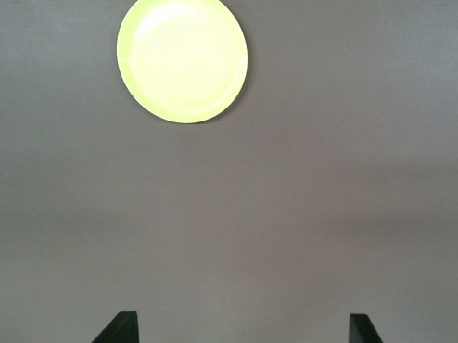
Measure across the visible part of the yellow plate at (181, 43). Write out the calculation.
Actual span ≈ 18.5 cm
Opposite edges: (117, 54), (247, 54)
Apparent span = 247 - 117 = 130 px
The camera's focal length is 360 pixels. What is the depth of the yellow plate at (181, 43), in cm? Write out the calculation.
Distance = focal length · actual span / apparent span = 360 · 18.5 / 130 = 51.2 cm
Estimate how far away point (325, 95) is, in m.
0.548
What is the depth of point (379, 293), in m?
0.658
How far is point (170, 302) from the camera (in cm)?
65.0
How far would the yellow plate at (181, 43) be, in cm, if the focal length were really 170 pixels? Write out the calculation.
Distance = focal length · actual span / apparent span = 170 · 18.5 / 130 = 24.2 cm
